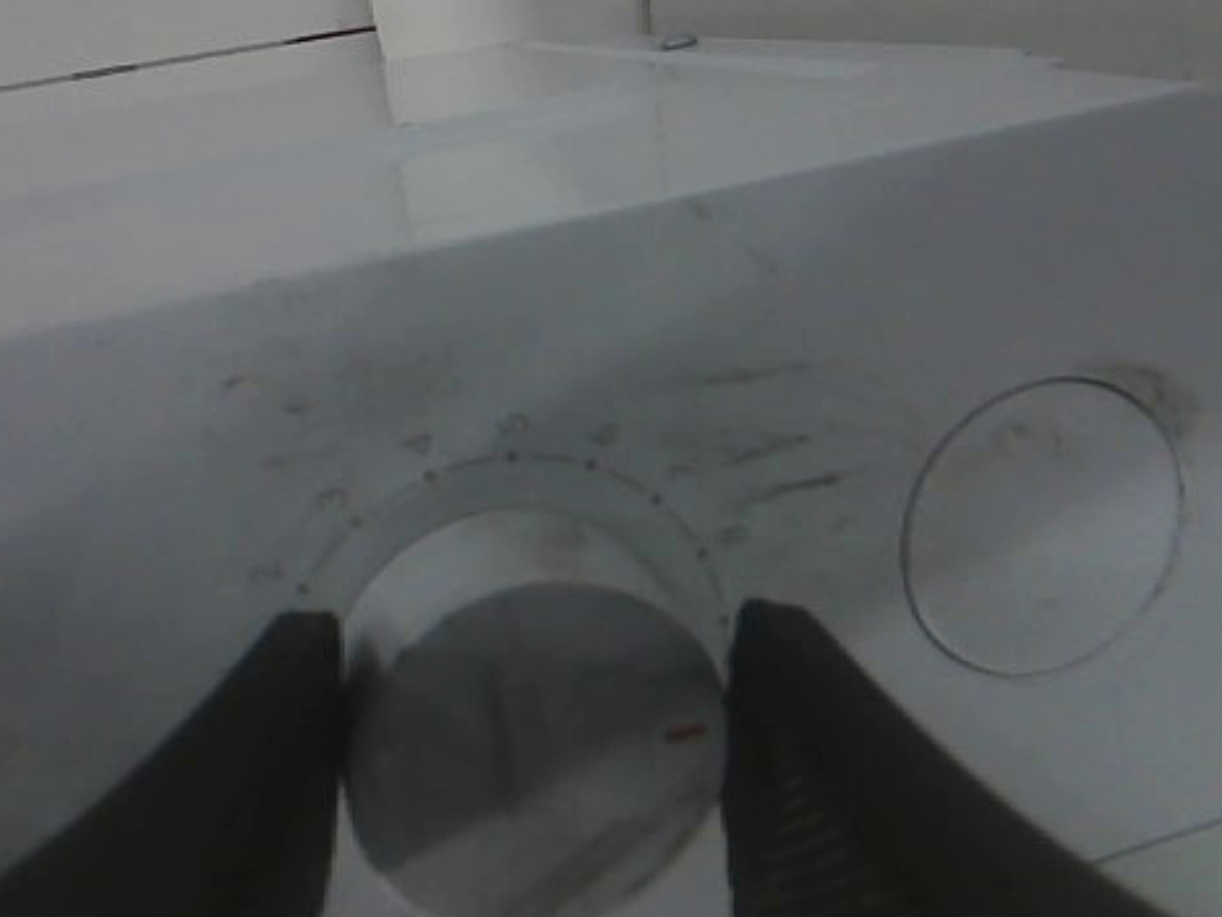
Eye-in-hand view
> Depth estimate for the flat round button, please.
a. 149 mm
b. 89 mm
a
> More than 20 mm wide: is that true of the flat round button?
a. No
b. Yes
b
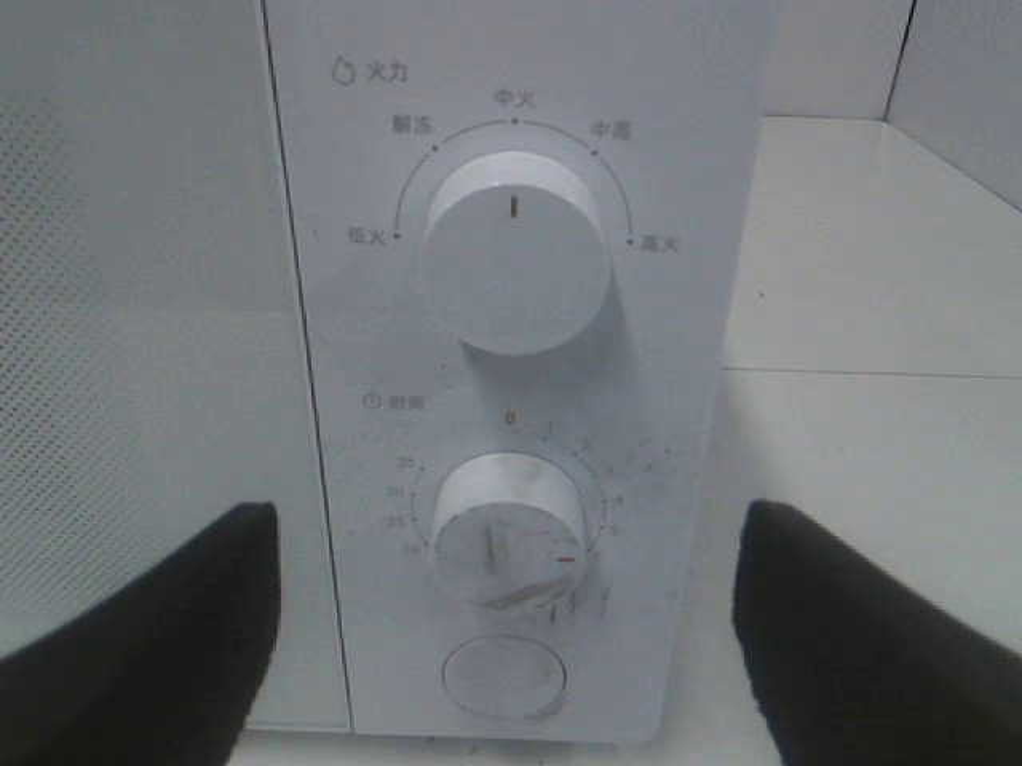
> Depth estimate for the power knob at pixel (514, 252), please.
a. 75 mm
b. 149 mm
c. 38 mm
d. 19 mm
b
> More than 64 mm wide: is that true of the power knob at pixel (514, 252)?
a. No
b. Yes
a
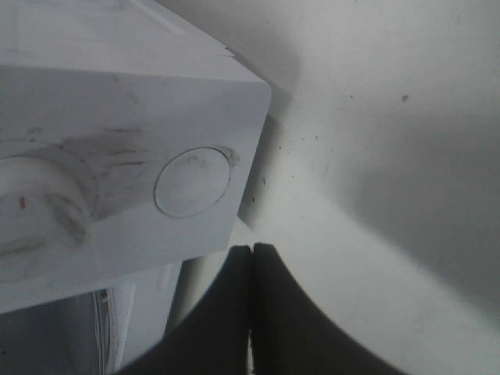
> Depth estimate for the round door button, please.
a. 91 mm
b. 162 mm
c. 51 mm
b
